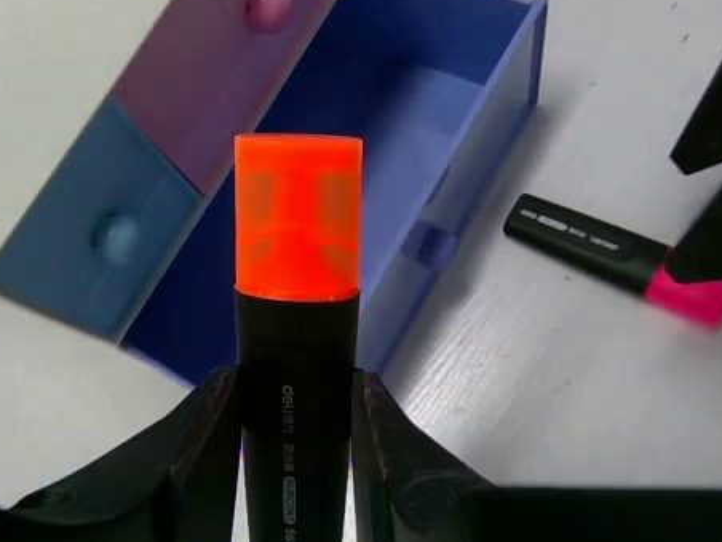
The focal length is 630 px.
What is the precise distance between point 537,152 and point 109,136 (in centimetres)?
22.0

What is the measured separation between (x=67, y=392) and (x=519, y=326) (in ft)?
0.831

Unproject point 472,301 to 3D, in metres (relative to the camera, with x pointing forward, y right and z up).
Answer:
(0.319, 0.055, -0.016)

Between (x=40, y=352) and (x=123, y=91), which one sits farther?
(x=40, y=352)

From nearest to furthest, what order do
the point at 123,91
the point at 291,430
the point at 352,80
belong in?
the point at 291,430, the point at 123,91, the point at 352,80

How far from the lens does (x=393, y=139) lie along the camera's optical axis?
0.360 meters

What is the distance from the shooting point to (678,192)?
317 mm

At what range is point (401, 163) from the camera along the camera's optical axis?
354 millimetres

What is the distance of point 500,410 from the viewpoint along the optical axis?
29.6 centimetres

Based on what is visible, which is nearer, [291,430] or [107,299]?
[291,430]

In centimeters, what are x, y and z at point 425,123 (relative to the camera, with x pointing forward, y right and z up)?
(36.0, 3.6, 8.2)

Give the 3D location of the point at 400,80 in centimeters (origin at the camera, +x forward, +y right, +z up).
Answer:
(37.3, 2.2, 10.9)

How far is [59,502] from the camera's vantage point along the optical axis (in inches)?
2.64

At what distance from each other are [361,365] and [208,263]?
0.405 ft

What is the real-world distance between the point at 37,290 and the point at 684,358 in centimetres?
27.2

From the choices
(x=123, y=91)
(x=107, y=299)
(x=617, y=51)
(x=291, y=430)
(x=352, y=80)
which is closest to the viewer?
(x=291, y=430)

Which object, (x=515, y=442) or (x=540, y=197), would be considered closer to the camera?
(x=515, y=442)

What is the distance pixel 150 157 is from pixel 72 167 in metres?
0.036

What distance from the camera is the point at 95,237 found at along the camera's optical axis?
0.228 m

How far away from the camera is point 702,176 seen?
0.317 meters

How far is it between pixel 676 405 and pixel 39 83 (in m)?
0.289

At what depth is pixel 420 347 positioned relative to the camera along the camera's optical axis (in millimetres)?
315

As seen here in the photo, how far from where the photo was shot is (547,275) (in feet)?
1.035
